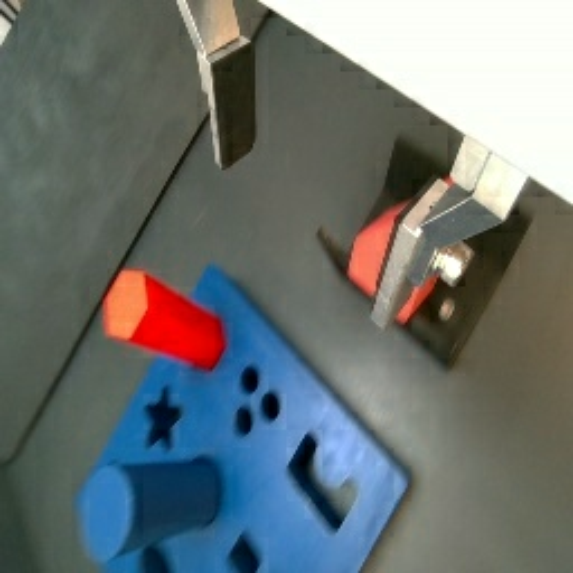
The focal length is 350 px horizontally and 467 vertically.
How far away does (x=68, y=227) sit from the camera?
1.438ft

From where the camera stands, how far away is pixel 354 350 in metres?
0.327

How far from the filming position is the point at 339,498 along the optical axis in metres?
0.301

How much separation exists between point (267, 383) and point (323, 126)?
22.9cm

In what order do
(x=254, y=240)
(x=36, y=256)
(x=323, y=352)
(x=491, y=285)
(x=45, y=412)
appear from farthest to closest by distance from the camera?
(x=45, y=412)
(x=36, y=256)
(x=254, y=240)
(x=323, y=352)
(x=491, y=285)

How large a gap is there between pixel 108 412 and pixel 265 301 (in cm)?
22.5

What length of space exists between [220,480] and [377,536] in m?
0.130

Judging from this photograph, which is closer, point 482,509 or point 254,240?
point 482,509

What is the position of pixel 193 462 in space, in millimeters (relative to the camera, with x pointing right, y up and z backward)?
(-71, -107, -286)

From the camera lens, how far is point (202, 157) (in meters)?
0.459

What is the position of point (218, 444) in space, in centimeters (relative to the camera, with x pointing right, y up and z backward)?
(-5.4, -10.1, -30.4)

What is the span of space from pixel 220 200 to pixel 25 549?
388 mm

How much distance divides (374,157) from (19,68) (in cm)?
40.7

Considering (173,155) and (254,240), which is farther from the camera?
(173,155)

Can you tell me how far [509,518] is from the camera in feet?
0.837

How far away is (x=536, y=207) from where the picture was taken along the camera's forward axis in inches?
11.59

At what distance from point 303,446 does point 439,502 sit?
0.366ft

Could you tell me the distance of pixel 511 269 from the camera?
0.954 ft

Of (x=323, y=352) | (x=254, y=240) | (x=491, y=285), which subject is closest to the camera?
(x=491, y=285)

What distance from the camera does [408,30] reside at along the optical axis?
70 millimetres

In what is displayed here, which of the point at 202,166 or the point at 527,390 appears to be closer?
the point at 527,390

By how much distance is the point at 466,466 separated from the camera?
272mm

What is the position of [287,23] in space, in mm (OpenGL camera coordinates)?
(10, 259, -454)
